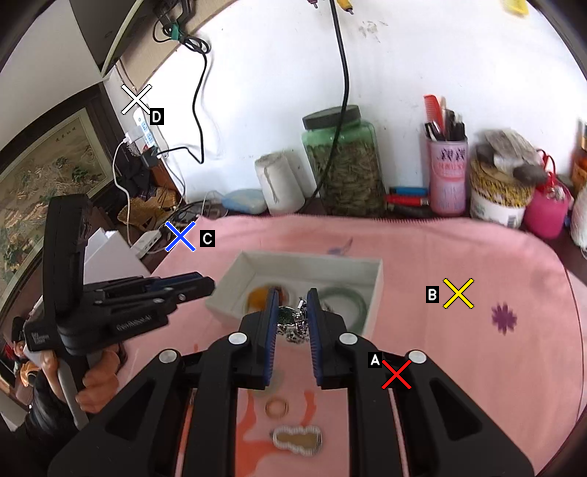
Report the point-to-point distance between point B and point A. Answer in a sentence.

The 3D distance between point B and point A comes to 19.3 centimeters.

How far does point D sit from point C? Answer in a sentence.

The vector from point C to point D has a length of 46.7 centimeters.

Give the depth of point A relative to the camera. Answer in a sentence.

The z-distance from the camera to point A is 6.1 centimeters.

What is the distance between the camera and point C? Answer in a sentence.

From the viewpoint of this photo, point C is 55.1 centimeters away.

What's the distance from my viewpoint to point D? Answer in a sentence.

Point D appears at a camera distance of 46.9 centimeters.

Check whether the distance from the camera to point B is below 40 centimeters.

Yes

